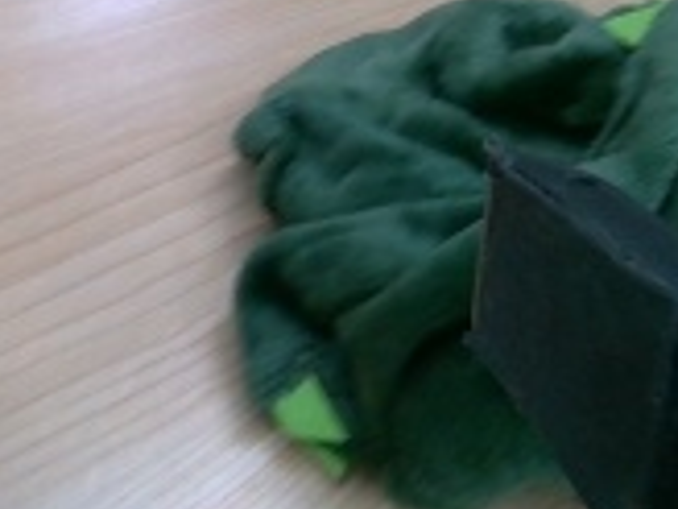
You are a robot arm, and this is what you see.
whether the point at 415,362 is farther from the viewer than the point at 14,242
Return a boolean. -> false
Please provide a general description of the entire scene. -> A crumpled, soft-looking dark green item with bright green pointed patches rests on a pale surface with a wood-grain pattern. A dark, flat-sided object extends into view from the right and covers part of the green item.
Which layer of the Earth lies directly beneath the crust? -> The mantle lies directly beneath the Earth's crust.
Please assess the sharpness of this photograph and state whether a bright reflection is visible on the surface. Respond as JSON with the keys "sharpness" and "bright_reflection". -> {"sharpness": "blurry", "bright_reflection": true}
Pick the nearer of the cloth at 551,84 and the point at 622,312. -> the point at 622,312
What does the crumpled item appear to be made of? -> Soft, plush fabric
